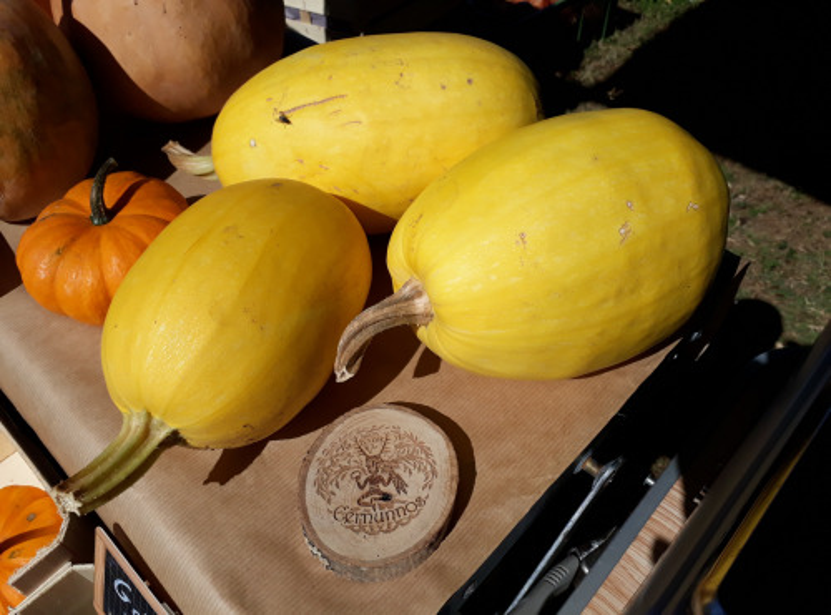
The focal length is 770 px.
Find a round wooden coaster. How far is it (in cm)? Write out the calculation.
Pixel: (378, 492)
Opposite edges: (344, 575), (409, 409)
Span in pixels = √((409 - 344)² + (575 - 409)²) = 178 px
Real span ≈ 10.0 cm
Depth = focal length × real span / span in pixels = 770 × 10.0 / 178 = 43.3 cm
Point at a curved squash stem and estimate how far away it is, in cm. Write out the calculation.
Pixel: (115, 464)
Opposite edges: (62, 511), (163, 423)
Span in pixels = √((163 - 62)² + (511 - 423)²) = 134 px
Real span ≈ 7.2 cm
Depth = focal length × real span / span in pixels = 770 × 7.2 / 134 = 41.4 cm
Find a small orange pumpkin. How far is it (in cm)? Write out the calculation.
Pixel: (93, 240)
Opposite edges: (34, 298), (162, 180)
Span in pixels = √((162 - 34)² + (298 - 180)²) = 174 px
Real span ≈ 11.9 cm
Depth = focal length × real span / span in pixels = 770 × 11.9 / 174 = 52.7 cm
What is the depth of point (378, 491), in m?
0.43
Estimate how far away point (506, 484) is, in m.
0.45
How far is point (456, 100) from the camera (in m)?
0.48
